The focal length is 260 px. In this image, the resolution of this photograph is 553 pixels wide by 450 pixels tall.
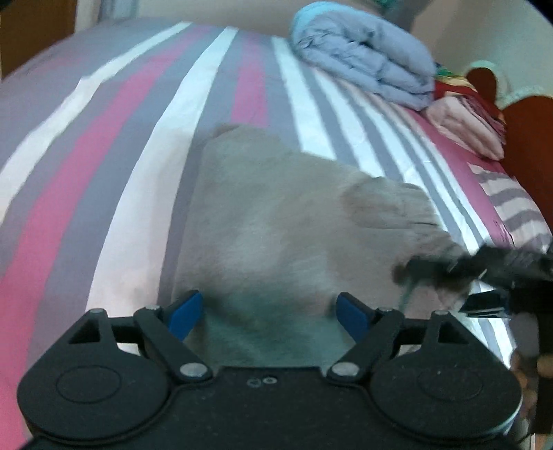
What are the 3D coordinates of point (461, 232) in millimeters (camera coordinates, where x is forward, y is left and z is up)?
(364, -340, 8)

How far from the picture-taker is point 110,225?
17.7 cm

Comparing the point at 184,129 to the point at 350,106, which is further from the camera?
the point at 350,106

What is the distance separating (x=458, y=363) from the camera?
0.171 ft

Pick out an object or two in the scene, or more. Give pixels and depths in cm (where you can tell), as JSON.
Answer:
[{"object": "dark red headboard", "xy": [529, 145]}, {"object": "striped bed", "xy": [104, 145], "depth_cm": 22.9}, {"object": "folded lavender blanket", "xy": [366, 59], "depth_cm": 64.5}, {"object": "folded pink cloth", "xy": [467, 128], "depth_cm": 73.3}]

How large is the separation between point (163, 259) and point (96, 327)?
0.103m

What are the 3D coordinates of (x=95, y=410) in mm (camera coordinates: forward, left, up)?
(38, 39, -39)

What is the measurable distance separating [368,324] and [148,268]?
14.8 centimetres

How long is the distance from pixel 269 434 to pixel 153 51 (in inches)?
27.64

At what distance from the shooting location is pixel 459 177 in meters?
0.535

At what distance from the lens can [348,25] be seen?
0.563 meters

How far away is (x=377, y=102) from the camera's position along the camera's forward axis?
0.648 m

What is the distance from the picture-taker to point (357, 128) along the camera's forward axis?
17.68 inches

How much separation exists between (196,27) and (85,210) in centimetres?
99.9

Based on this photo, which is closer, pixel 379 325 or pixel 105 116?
pixel 379 325

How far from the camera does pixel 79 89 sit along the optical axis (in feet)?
0.983

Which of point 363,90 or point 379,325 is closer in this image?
point 379,325

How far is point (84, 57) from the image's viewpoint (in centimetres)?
37.9
